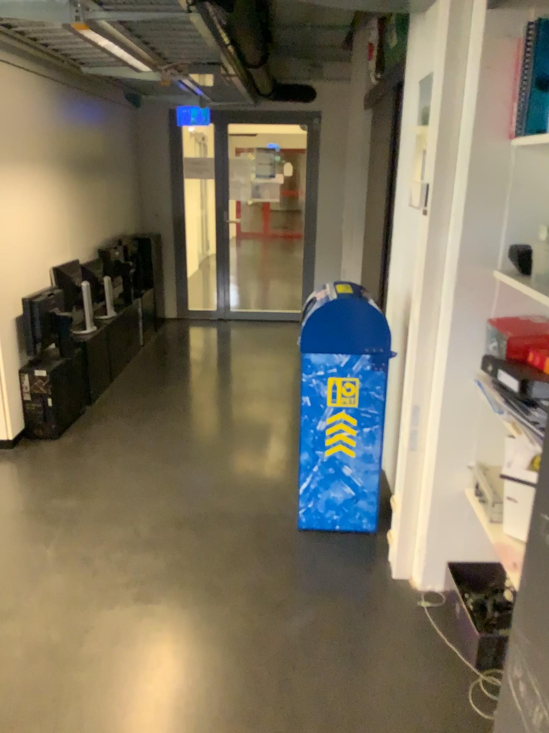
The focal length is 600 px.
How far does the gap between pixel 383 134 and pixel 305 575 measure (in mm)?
2930

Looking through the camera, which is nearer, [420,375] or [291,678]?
[291,678]

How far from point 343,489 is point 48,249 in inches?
96.2

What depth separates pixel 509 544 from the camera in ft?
6.04

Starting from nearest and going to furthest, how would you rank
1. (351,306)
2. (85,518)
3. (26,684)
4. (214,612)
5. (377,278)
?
1. (26,684)
2. (214,612)
3. (351,306)
4. (85,518)
5. (377,278)

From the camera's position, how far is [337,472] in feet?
8.57

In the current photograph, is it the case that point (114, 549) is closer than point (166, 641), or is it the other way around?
point (166, 641)

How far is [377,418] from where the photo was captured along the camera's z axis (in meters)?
2.54

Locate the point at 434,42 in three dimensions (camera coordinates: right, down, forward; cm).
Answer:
(63, -123, 234)

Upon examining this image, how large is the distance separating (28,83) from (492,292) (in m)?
2.87

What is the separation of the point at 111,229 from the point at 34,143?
4.92ft

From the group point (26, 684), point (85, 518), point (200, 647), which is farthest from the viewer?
point (85, 518)

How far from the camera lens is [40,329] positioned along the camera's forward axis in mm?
3578

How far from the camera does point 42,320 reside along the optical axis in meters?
3.59

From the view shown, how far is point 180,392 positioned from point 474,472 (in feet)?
8.75

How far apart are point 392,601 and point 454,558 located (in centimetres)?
29

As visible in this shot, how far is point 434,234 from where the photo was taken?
2129mm

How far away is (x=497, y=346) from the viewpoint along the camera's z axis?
1.87 metres

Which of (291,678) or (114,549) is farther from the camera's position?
(114,549)

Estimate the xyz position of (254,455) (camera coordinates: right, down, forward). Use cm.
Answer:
(-11, 55, 343)

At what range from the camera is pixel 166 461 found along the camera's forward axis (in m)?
3.34

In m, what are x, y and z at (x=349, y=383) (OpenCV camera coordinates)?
(0.31, 0.10, 2.48)

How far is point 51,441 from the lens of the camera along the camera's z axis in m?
3.57
